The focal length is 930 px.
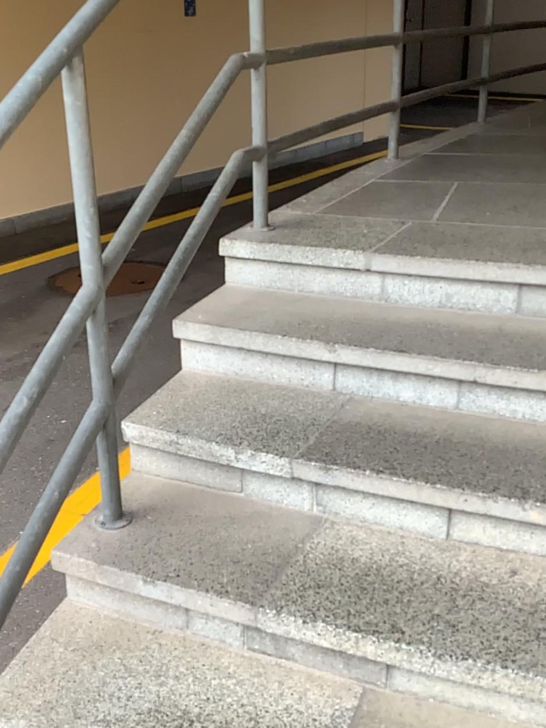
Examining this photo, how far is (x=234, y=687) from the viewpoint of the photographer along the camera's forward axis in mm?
1701

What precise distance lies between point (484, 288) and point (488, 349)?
246 millimetres

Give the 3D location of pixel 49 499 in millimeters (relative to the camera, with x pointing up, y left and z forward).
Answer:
(-257, 426, 1765)

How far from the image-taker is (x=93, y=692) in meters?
1.69

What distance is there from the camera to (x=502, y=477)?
73.6 inches

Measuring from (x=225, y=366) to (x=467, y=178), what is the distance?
4.57 ft

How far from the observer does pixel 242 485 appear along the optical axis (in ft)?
6.80

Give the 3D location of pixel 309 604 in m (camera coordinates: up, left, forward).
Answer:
(-0.45, -0.07, 1.74)

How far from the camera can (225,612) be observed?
1755 millimetres

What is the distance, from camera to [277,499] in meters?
2.02

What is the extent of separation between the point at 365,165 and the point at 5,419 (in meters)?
2.23

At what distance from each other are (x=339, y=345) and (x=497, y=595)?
73cm

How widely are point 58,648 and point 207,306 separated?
98 centimetres

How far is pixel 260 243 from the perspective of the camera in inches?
101

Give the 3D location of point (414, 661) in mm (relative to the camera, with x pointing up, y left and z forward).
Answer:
(-513, -243, 1615)

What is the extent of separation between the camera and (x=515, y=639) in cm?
162

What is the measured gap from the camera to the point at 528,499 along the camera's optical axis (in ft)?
5.95
